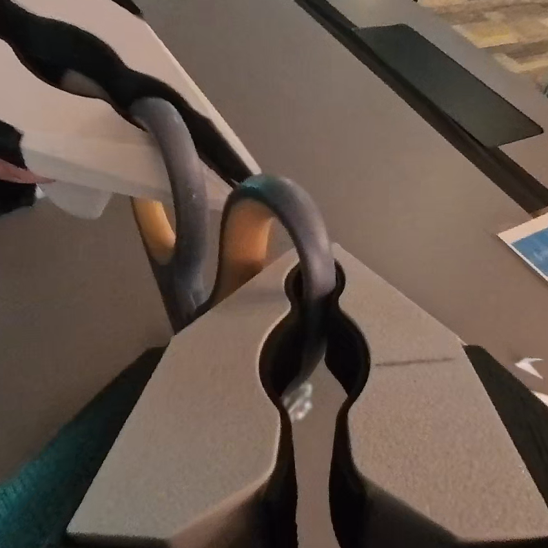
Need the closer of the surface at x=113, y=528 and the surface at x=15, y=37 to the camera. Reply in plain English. The surface at x=113, y=528 is closest.
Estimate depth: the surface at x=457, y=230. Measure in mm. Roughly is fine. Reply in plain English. About 428 millimeters from the camera.
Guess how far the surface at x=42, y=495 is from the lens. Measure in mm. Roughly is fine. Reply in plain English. Approximately 72 millimeters.
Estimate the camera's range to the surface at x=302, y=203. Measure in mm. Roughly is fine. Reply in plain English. About 111 millimeters from the camera.
